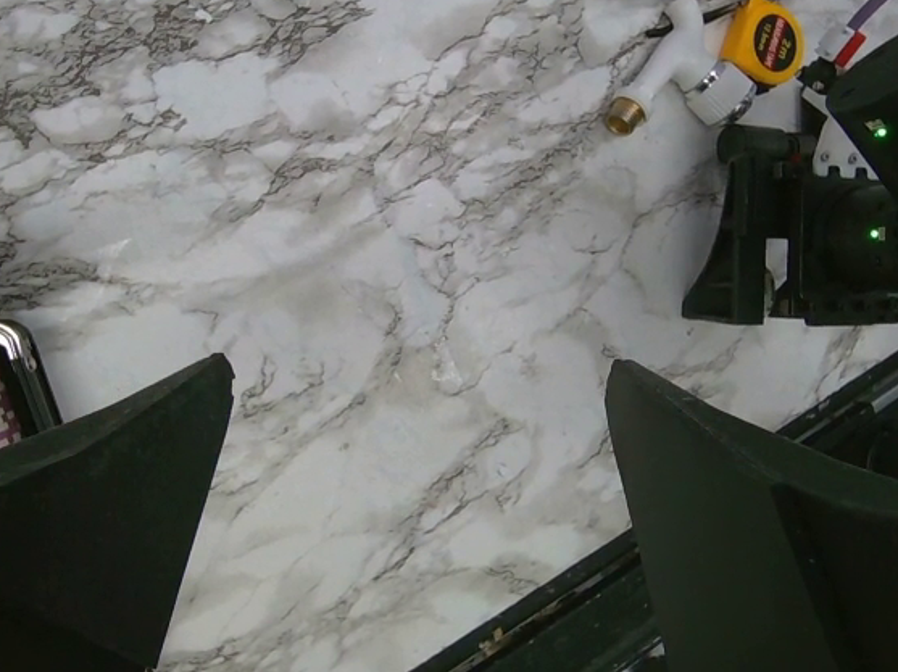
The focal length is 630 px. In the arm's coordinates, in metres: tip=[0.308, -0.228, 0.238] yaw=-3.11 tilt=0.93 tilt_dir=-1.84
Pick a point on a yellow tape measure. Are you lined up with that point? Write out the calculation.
Yellow tape measure: pixel (764, 47)
Going straight down, the gripper lands at: (291, 329)
Error right in the image ≈ 0.320 m
Error up in the image ≈ 0.191 m
Image right, in the arm's axes = (cos(yaw), sin(yaw)) = (cos(-3.11), sin(-3.11)) = (-1.000, -0.032)
Image up, in the arm's axes = (-sin(yaw), cos(yaw)) = (0.032, -1.000)
Move = error right × image right + error up × image up = 0.320 × (-1.000, -0.032) + 0.191 × (0.032, -1.000) = (-0.314, -0.201) m
Goal = tip + move = (0.308, -0.228) + (-0.314, -0.201) = (-0.006, -0.429) m
Distance to move = √((-0.314)² + (-0.201)²) = 0.373 m
Lined up (within 0.02 m)? 0.373 ≥ 0.02, so no
